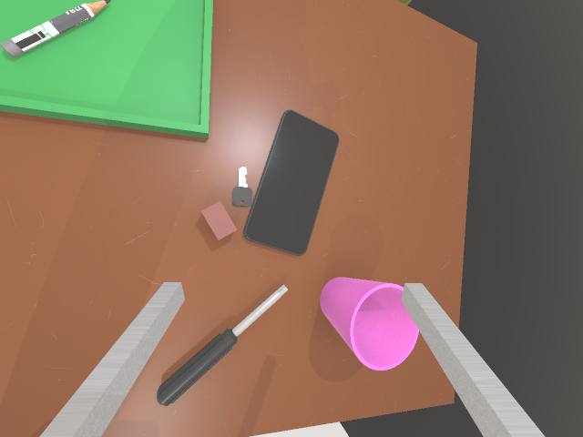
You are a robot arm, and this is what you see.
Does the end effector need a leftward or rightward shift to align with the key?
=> left
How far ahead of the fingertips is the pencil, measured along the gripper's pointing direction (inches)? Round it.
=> around 6 inches
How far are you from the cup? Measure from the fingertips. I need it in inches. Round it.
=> around 8 inches
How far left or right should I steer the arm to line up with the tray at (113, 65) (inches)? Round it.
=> left: 6 inches
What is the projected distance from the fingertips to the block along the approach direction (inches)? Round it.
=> around 4 inches
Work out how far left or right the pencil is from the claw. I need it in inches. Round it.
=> left: 8 inches
